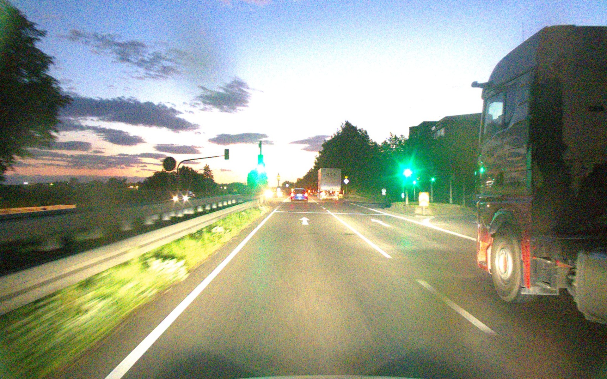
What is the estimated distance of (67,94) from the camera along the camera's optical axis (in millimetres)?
29387

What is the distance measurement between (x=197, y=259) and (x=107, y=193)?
1785 inches

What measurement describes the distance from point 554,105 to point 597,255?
5.73ft

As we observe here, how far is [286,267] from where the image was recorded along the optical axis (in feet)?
32.0

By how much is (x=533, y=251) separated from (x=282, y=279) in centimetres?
391

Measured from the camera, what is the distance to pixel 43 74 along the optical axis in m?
29.3

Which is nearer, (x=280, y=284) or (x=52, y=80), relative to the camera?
(x=280, y=284)

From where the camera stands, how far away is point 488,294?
7590 millimetres

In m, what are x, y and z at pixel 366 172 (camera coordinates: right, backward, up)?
(8.19, -72.44, 1.93)

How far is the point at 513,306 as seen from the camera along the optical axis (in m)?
6.86

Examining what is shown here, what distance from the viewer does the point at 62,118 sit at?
28234 mm

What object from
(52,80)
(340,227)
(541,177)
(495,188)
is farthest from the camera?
(52,80)

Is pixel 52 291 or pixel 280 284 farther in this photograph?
pixel 280 284

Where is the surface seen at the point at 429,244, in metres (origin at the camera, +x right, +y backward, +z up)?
(3.41, -14.33, -1.56)

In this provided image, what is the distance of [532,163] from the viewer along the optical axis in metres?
6.64

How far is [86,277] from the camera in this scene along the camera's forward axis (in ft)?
19.3

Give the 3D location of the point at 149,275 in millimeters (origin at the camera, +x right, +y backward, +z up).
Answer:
(-2205, -7053, -1171)

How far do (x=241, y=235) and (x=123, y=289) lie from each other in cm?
974

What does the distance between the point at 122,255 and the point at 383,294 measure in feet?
12.4

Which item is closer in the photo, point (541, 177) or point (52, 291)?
point (52, 291)

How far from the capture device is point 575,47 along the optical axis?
231 inches

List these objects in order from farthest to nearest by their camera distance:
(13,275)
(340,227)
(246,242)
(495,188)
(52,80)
(52,80), (340,227), (246,242), (495,188), (13,275)

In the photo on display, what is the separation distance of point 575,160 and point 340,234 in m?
11.3
